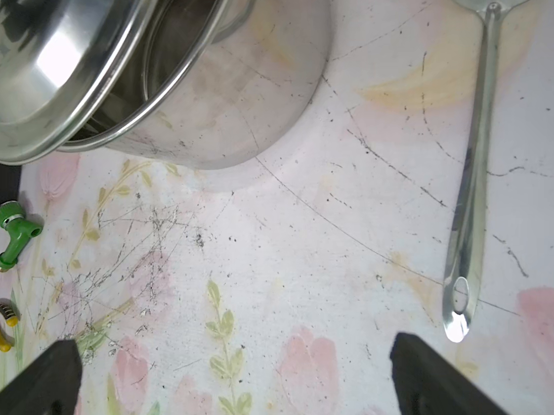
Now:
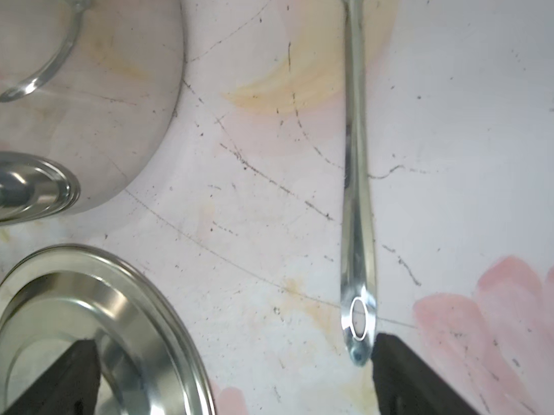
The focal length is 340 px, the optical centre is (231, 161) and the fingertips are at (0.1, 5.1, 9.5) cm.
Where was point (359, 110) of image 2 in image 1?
[486, 115]
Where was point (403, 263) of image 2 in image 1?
[512, 254]
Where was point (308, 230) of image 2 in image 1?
[420, 212]
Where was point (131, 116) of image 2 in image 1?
[274, 94]
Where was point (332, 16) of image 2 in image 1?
[470, 34]
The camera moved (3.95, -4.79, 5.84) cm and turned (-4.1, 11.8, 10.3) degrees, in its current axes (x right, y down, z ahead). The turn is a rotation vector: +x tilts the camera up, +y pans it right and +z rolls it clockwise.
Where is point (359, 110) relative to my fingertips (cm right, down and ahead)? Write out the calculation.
In image 1: (486, 115)
Lens distortion: small
With the camera's turn undone = (486, 115) rotated by (4.1, -11.8, -10.3) degrees = (381, 62)
Parallax in y = 62 − 110 = -48 px
Pixels from centre = 62 − 161 = -99 px
Depth = (focal length × move down − pixels from centre × move ahead) ÷ parallax = (340 × (-4.79) − (-99) × 5.84) ÷ (-48) = (-1628.6 − (-578.16)) ÷ (-48) = -1050.44 ÷ (-48) = 21.9 cm
Right of the camera ≈ 8.2 cm
Down from the camera ≈ -3.0 cm
Offset = (right, down, depth) − fingertips = (8.2, -3.0, 21.9) − (0.1, 5.1, 9.5) = (8.1, -8.1, 12.4) cm
Would closing now pinch that exact spot? no
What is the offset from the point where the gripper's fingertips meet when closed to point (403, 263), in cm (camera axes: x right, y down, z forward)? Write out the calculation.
In image 1: (512, 254)
Lens distortion: small
With the camera's turn undone = (512, 254) rotated by (4.1, -11.8, -10.3) degrees = (416, 180)
Parallax in y = 180 − 263 = -83 px
Pixels from centre = 180 − 161 = 19 px
Depth = (focal length × move down − pixels from centre × move ahead) ÷ parallax = (340 × (-4.79) − 19 × 5.84) ÷ (-83) = (-1628.6 − 110.96) ÷ (-83) = -1739.56 ÷ (-83) = 21.0 cm
Right of the camera ≈ 10.6 cm
Down from the camera ≈ 5.9 cm
Offset = (right, down, depth) − fingertips = (10.6, 5.9, 21.0) − (0.1, 5.1, 9.5) = (10.5, 0.8, 11.5) cm
Would closing now pinch that exact spot? no
